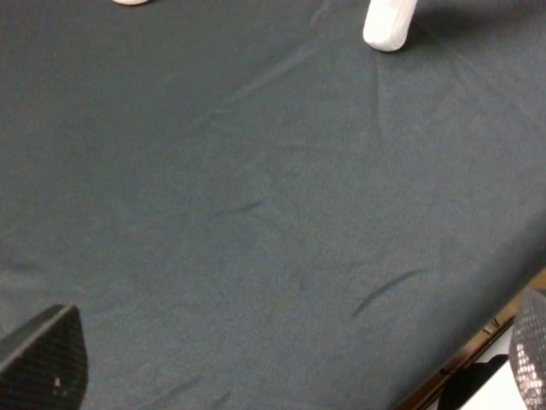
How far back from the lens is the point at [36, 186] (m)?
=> 0.383 m
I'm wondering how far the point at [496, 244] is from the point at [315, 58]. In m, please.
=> 0.211 m
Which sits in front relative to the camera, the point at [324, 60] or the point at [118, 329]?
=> the point at [118, 329]
